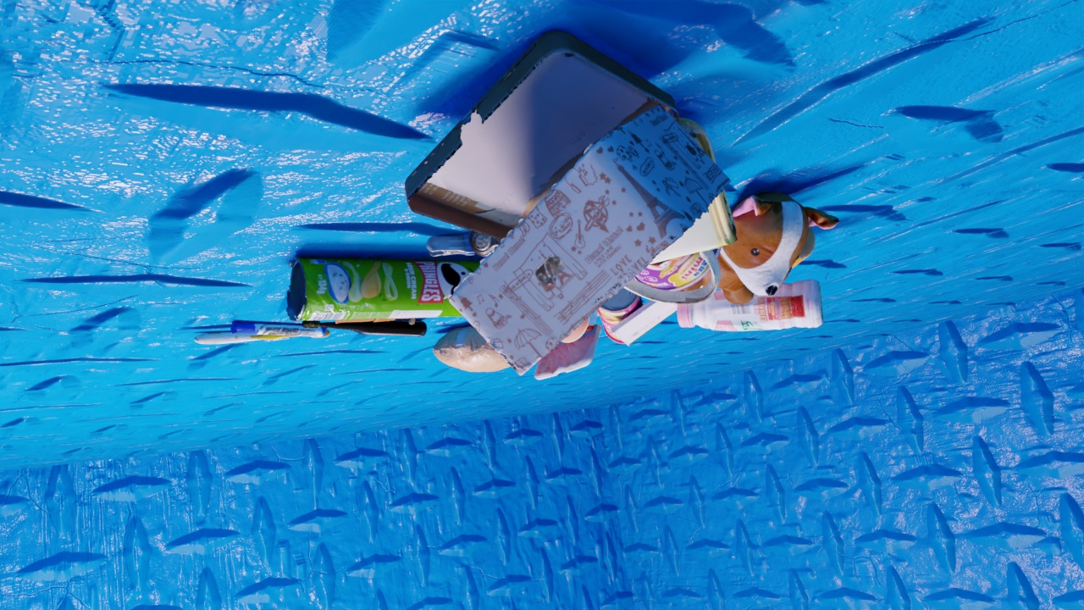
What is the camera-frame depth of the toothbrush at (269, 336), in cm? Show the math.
Edge pixels: (193, 339), (328, 330)
Real size across the line of sight ≈ 19.5 cm
Apparent size = √((328 - 193)² + (339 - 330)²) = 135 px
Focal length ≈ 780 px
Distance from the camera = focal length · real size / apparent size = 780 · 19.5 / 135 = 112.7 cm
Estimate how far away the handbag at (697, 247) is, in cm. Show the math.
Edge pixels: (705, 130), (650, 300)
Real size across the line of sight ≈ 15.7 cm
Apparent size = √((705 - 650)² + (300 - 130)²) = 179 px
Distance from the camera = focal length · real size / apparent size = 780 · 15.7 / 179 = 68.4 cm
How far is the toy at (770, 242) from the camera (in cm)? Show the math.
Edge pixels: (800, 203), (720, 294)
Real size across the line of sight ≈ 14.2 cm
Apparent size = √((800 - 720)² + (294 - 203)²) = 121 px
Distance from the camera = focal length · real size / apparent size = 780 · 14.2 / 121 = 91.5 cm
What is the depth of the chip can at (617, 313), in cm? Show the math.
Edge pixels: (627, 289), (611, 339)
Real size across the line of sight ≈ 8.0 cm
Apparent size = √((627 - 611)² + (339 - 289)²) = 52 px
Distance from the camera = focal length · real size / apparent size = 780 · 8.0 / 52 = 120.0 cm
